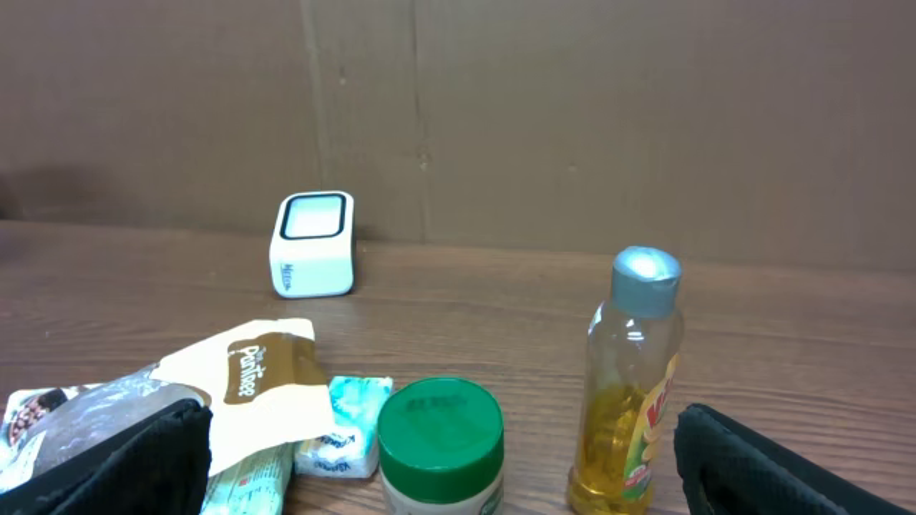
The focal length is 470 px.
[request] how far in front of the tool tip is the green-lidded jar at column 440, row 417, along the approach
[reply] 4.3 inches
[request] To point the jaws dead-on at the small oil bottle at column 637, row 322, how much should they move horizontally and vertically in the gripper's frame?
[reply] right: 3.4 inches, down: 2.0 inches
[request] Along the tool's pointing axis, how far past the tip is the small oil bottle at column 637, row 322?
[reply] 4.6 inches
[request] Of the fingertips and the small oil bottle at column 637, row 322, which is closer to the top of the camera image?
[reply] the small oil bottle at column 637, row 322
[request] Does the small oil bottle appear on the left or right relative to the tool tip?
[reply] right
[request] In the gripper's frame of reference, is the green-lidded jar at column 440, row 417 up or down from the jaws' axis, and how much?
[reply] down: 4.0 inches
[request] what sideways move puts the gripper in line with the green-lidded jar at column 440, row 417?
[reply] left: 0.3 inches
